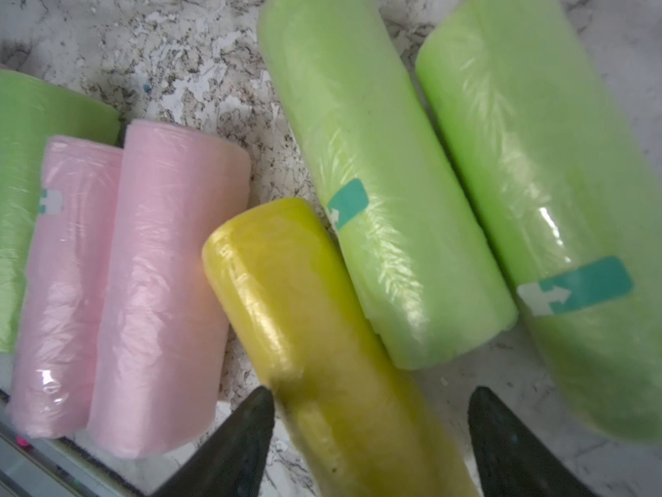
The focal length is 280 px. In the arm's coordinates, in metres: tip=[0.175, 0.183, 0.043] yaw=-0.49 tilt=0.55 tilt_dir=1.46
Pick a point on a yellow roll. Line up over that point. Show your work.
Yellow roll: pixel (290, 293)
Where the gripper would land: (364, 406)
Gap right in the image ≈ -0.024 m
Gap up in the image ≈ 0.036 m
Image right, in the arm's axes = (cos(yaw), sin(yaw)) = (cos(-0.49), sin(-0.49)) = (0.882, -0.471)
Image up, in the arm's axes = (-sin(yaw), cos(yaw)) = (0.471, 0.882)
Move = gap right · image right + gap up · image up = -0.024 · (0.882, -0.471) + 0.036 · (0.471, 0.882) = (-0.004, 0.043) m
Goal = tip + move = (0.175, 0.183) + (-0.004, 0.043) = (0.171, 0.226) m
Distance to move = √((-0.004)² + 0.043²) = 0.043 m
Already lined up (within 0.02 m)? 0.043 ≥ 0.02, so no
